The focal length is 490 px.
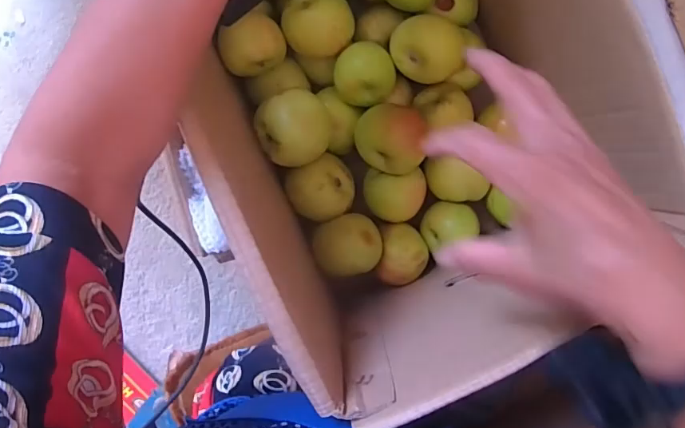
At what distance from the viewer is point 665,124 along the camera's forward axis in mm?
267

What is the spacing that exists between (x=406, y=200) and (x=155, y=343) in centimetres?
55.3

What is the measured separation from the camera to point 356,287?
0.515m

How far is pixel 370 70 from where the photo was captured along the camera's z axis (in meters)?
0.406

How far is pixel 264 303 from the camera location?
271 millimetres

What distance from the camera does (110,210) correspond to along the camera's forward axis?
227 millimetres

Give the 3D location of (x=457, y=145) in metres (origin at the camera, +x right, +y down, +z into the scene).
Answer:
(0.056, -0.033, 0.232)

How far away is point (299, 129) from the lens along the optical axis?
1.299ft

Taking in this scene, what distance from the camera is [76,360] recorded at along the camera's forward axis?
0.171 meters

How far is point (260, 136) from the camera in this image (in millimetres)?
408

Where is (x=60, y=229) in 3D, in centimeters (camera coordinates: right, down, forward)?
(-12.0, 0.8, 18.5)

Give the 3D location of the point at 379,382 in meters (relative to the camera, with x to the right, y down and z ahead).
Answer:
(0.025, 0.112, 0.312)

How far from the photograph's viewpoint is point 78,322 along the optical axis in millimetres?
176
